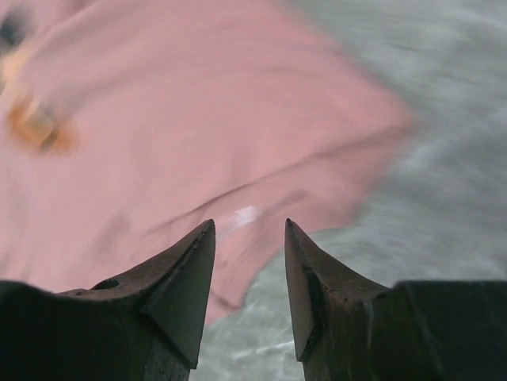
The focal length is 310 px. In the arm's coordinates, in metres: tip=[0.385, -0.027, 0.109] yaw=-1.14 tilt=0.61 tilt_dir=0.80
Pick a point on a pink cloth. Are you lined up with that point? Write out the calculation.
Pink cloth: at (217, 110)
Where the gripper would land if lowered vertically: (282, 177)
Offset right in the image ≈ -0.049 m
Offset up in the image ≈ 0.047 m
Image right, in the arm's axes = (cos(yaw), sin(yaw)) = (cos(-1.14), sin(-1.14)) = (0.418, -0.909)
Image up, in the arm's axes = (-sin(yaw), cos(yaw)) = (0.909, 0.418)
Move = offset right × image right + offset up × image up = -0.049 × (0.418, -0.909) + 0.047 × (0.909, 0.418) = (0.022, 0.064) m
Target = tip + move = (0.385, -0.027) + (0.022, 0.064) = (0.407, 0.037) m
Length of the move = √(0.022² + 0.064²) = 0.068 m
Lined up (within 0.02 m)? 0.068 ≥ 0.02, so no
